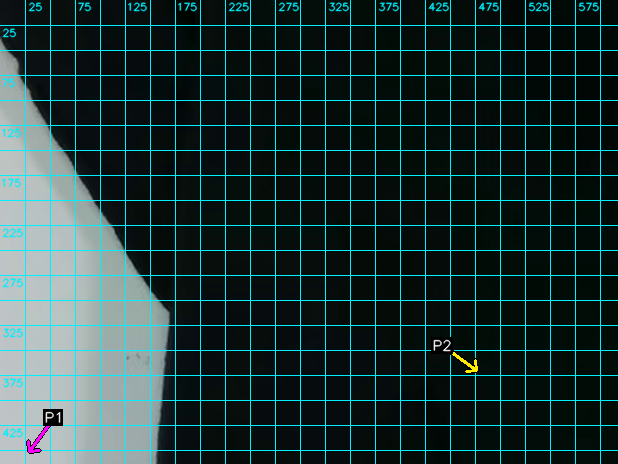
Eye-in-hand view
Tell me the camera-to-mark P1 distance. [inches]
7.6in
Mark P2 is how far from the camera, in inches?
7.9in
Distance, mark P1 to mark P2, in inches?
3.4in
